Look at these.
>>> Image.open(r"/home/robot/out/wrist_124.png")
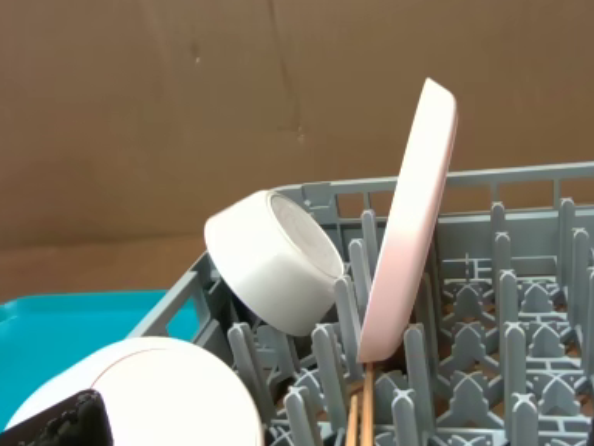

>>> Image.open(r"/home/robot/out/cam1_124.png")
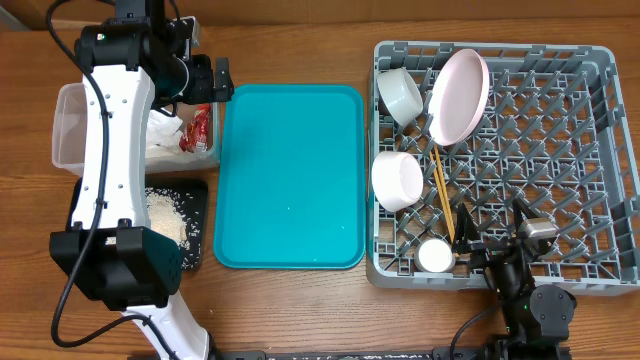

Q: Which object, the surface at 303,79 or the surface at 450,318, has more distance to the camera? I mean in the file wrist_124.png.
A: the surface at 303,79
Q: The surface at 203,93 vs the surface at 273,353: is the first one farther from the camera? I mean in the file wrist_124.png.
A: yes
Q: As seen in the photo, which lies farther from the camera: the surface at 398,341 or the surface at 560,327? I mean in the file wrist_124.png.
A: the surface at 560,327
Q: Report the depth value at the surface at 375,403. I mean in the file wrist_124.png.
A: 32 centimetres
